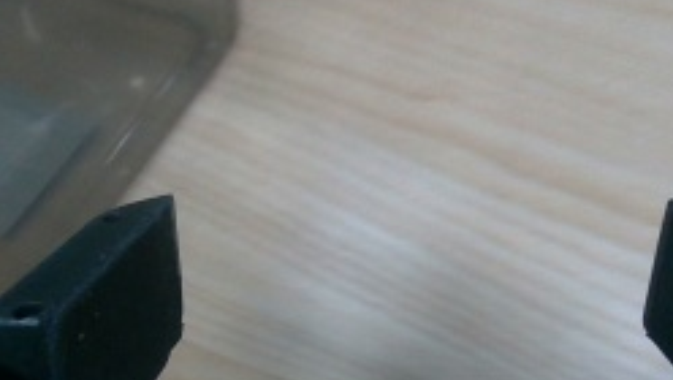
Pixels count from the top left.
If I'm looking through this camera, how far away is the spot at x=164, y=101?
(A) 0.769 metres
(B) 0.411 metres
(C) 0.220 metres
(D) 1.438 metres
C
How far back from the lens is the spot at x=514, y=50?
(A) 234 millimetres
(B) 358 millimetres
A
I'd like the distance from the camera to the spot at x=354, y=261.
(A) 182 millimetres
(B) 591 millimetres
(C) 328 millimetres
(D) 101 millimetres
A
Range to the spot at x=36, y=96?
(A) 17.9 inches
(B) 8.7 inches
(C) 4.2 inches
B
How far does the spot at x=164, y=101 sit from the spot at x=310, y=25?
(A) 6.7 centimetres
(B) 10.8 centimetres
A
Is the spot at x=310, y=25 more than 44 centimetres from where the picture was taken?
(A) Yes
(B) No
B
